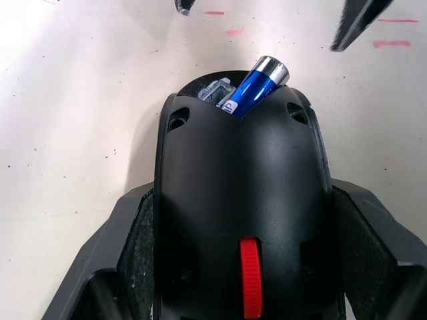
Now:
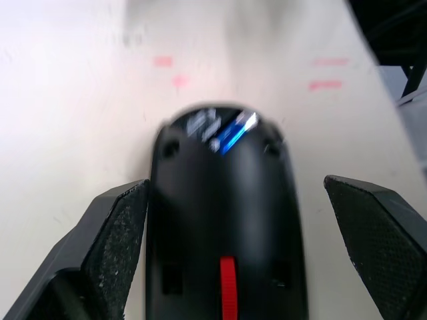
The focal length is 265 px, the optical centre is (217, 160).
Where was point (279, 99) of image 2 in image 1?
[340, 55]
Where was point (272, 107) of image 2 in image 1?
[333, 63]
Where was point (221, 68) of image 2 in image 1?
[278, 22]
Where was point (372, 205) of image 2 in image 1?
on the gripper
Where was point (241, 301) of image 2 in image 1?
on the gripper
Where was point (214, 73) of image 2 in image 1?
[270, 27]
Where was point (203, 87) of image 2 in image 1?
[259, 40]
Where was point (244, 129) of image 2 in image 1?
moved
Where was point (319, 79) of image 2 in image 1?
[386, 38]
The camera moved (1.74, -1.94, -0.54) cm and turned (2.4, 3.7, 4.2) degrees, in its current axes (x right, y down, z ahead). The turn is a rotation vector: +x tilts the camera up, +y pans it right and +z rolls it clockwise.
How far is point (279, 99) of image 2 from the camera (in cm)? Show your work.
Same point in image 1: (340, 55)
Lens distortion: small
Corrected for the turn = (340, 55) rotated by (-2.4, -3.7, -4.2) degrees = (311, 62)
Shift in y = 62 - 99 = -37 px
Pixels from centre = 62 - 160 = -98 px
Depth = (focal length · move down - pixels from centre · move ahead) / shift = (265 · (-1.94) - (-98) · (-0.54)) / (-37) = (-514.1 - 52.92) / (-37) = -567.02 / (-37) = 15.3 cm
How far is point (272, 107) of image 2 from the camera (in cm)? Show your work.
Same point in image 1: (333, 63)
Lens distortion: small
Corrected for the turn = (333, 63) rotated by (-2.4, -3.7, -4.2) degrees = (305, 70)
Shift in y = 70 - 107 = -37 px
Pixels from centre = 70 - 160 = -90 px
Depth = (focal length · move down - pixels from centre · move ahead) / shift = (265 · (-1.94) - (-90) · (-0.54)) / (-37) = (-514.1 - 48.6) / (-37) = -562.7 / (-37) = 15.2 cm
